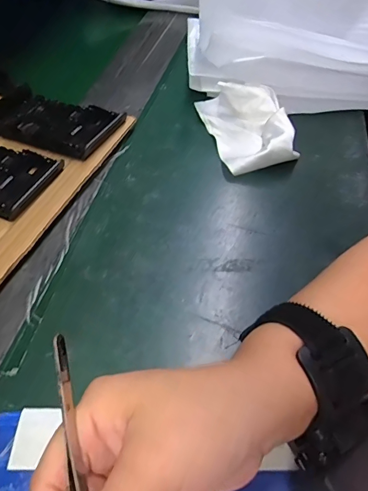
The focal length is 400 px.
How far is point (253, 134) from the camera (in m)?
0.407
